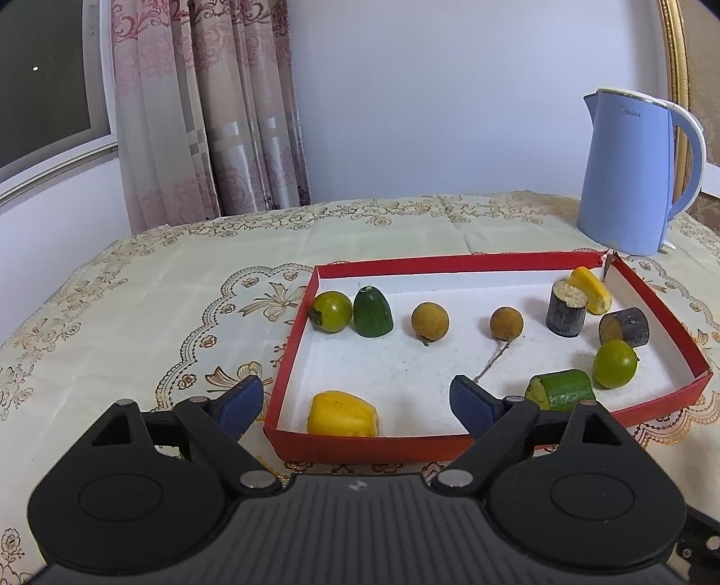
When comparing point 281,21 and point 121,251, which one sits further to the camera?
point 281,21

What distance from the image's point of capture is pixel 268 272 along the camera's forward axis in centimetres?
39.2

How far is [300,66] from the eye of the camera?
1.054 m

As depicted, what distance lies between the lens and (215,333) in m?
0.302

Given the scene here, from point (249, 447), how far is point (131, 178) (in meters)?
0.889

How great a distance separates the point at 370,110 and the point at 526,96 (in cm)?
56.0

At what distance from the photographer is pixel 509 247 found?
0.396 metres

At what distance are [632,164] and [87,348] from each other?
727mm

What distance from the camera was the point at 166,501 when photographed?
0.157ft

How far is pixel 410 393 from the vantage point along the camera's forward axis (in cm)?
22.1

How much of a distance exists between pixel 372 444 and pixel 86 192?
3.246 ft

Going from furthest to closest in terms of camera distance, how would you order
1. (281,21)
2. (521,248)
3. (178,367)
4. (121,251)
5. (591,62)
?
1. (281,21)
2. (591,62)
3. (121,251)
4. (521,248)
5. (178,367)

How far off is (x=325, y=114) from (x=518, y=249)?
104.0 cm

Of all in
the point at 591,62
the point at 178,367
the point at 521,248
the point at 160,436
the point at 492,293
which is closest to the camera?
the point at 160,436

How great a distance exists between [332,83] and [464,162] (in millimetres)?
567

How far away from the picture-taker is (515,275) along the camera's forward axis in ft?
1.017

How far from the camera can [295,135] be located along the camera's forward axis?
117.3 centimetres

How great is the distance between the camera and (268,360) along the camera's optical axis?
0.869 feet

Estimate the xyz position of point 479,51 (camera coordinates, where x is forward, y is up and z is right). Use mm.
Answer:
(840, 822, 405)

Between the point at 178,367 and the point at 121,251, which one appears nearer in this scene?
the point at 178,367

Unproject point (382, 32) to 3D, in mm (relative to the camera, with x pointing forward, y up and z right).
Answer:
(902, 933, 87)

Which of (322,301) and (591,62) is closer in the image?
(322,301)

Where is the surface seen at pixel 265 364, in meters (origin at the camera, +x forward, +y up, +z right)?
(0.261, -0.052, -0.074)
